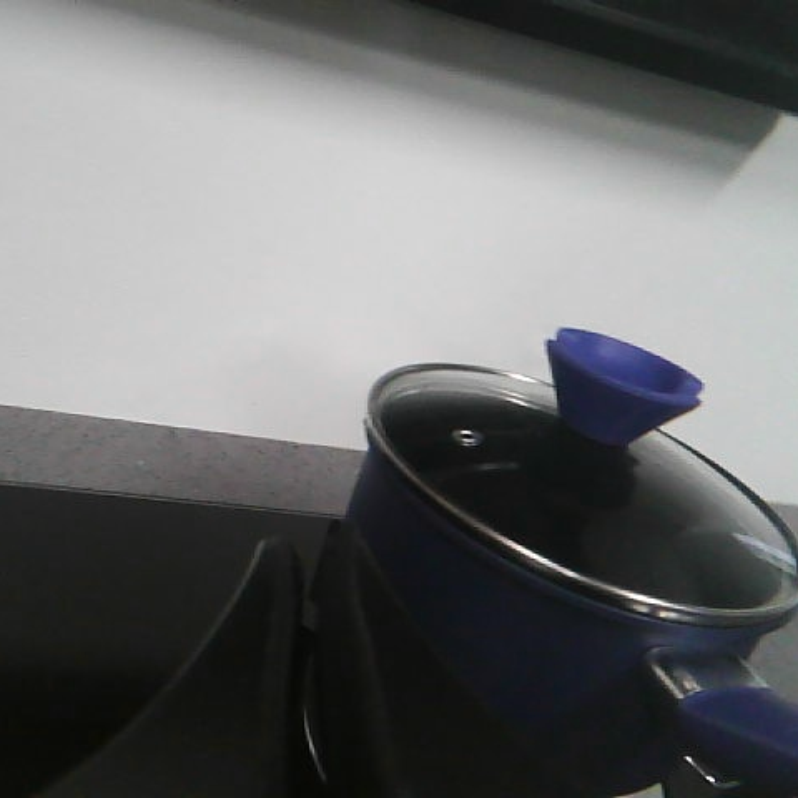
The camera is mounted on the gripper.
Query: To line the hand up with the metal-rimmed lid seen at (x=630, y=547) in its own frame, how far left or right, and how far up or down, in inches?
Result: You'd move 4.1 in right and 3.0 in down.
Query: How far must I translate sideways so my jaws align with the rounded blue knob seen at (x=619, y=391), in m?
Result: Best guess: 0.105 m right.
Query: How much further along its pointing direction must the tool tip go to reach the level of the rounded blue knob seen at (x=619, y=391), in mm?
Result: 157 mm.
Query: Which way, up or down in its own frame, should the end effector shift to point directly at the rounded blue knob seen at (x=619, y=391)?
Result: Move down.
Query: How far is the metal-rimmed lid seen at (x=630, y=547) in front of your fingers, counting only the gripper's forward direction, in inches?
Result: Roughly 5.0 in ahead of the tips.
